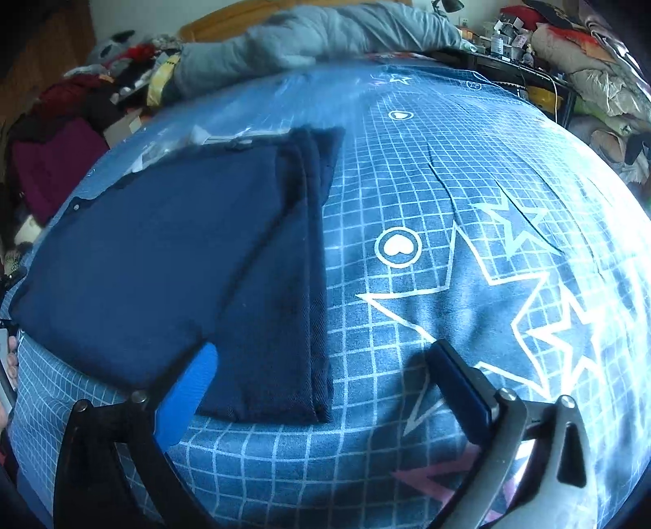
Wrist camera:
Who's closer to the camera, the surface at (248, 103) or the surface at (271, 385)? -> The surface at (271, 385)
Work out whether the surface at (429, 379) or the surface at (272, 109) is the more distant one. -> The surface at (272, 109)
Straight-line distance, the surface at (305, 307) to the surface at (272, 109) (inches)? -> 15.8 in
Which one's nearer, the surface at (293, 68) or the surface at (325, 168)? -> The surface at (325, 168)
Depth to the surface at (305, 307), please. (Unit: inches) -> 4.9 in
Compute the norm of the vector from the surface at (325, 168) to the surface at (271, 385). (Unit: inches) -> 6.9 in
